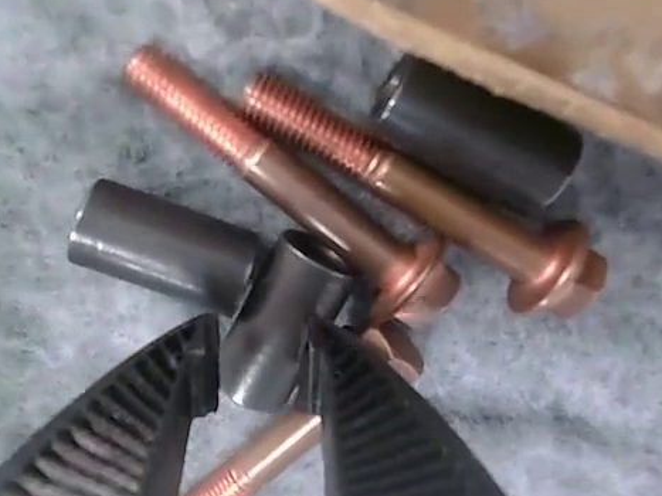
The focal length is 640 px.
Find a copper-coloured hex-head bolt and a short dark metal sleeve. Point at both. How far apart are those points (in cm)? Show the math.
Copper-coloured hex-head bolt: at (557, 275), depth ≈ 12.0 cm
Short dark metal sleeve: at (135, 237), depth ≈ 12.7 cm
Offset in the image plane ≈ 8.1 cm
Depth offset = 12.7 - 12.0 = 0.7 cm
Straight-line distance = √(offset in the image plane² + depth offset²) = √(8.1² + 0.7²) = 8.1 cm
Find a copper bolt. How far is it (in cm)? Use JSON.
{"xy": [281, 442], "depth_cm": 14.2}
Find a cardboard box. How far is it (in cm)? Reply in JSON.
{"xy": [573, 3], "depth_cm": 11.7}
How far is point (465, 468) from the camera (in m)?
0.090
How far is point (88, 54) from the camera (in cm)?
12.7
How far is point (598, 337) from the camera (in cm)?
13.2
